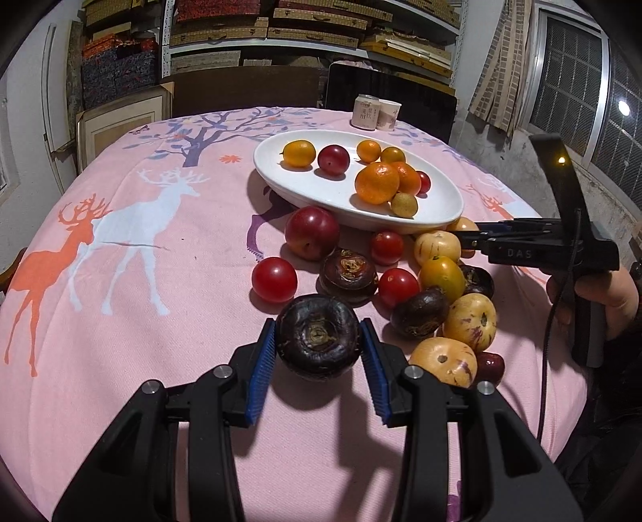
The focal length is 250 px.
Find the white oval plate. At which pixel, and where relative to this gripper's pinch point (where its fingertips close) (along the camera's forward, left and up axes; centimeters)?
(437,200), offset (15.2, -15.3, 11.7)

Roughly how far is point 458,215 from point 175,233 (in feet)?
0.882

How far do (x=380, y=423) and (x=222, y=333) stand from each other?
10.5cm

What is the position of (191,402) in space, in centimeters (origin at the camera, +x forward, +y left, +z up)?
(5.9, 3.8, -4.1)

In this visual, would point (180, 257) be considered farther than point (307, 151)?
No

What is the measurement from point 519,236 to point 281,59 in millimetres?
1518

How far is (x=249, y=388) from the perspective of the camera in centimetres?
7.0

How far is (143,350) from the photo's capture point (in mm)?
115

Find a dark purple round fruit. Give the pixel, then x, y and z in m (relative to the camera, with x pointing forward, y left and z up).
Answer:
(316, 335), at (0.105, 0.000, -0.031)

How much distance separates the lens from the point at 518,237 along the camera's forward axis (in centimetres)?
15.0

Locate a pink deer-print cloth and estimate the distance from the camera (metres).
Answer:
[120,240], 0.174 metres

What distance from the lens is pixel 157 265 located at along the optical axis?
16.4 cm

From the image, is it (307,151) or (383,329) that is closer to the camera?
(383,329)

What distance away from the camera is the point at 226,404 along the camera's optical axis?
0.063 meters

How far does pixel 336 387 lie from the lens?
0.124m

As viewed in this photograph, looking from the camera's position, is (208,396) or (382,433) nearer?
(208,396)

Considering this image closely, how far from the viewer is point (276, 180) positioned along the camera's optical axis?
0.202 m

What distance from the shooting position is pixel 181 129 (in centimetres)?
41.8

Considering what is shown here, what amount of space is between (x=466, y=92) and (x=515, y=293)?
6.156 ft

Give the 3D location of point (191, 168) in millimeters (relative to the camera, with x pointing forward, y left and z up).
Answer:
(290, 174, 132)
